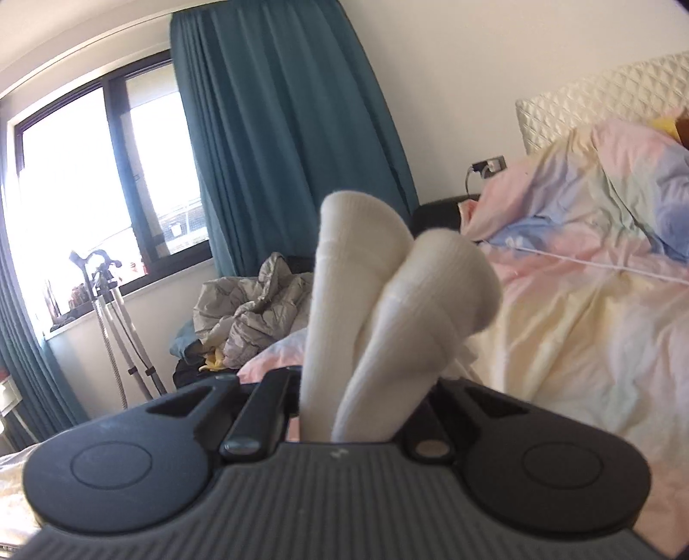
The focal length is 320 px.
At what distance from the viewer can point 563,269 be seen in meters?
0.532

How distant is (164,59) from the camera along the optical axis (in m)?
1.469

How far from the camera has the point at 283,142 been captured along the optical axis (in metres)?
1.605

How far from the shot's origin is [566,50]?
27.23 inches

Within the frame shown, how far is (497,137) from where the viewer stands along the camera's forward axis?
1.211 metres

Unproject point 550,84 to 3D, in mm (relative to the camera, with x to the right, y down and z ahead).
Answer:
(796, -723, 838)

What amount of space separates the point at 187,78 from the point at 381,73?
1.156 m

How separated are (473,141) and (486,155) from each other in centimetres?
10.0

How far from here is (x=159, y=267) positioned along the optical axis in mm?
1577

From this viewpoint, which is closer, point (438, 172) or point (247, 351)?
point (247, 351)

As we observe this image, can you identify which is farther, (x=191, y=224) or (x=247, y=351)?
(x=191, y=224)

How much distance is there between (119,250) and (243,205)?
824mm

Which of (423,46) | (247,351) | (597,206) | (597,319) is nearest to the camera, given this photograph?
(597,319)

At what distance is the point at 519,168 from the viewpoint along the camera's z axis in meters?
0.743

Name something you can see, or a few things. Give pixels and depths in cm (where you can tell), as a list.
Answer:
- pastel duvet (581, 310): 36.3 cm
- wall socket (491, 166)
- quilted headboard (603, 99)

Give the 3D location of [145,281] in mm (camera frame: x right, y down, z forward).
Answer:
(-1058, 23, 1547)

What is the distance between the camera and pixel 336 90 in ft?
5.621

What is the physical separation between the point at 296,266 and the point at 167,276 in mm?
701
